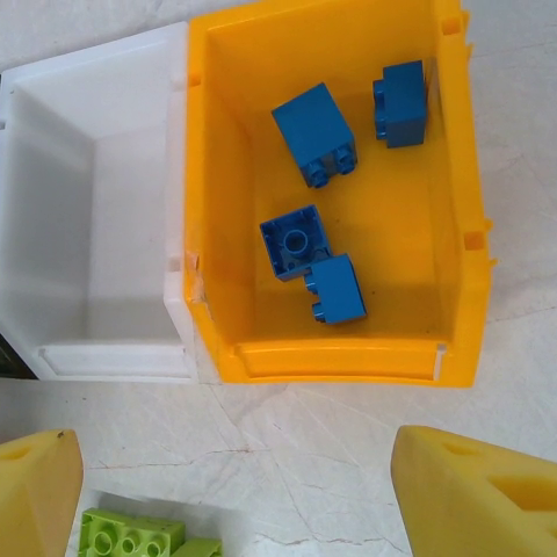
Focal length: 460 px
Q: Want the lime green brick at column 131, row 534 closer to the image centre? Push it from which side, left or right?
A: left
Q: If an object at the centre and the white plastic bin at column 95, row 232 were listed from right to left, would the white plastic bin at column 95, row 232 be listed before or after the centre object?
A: after
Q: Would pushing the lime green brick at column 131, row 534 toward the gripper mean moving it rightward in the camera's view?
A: yes
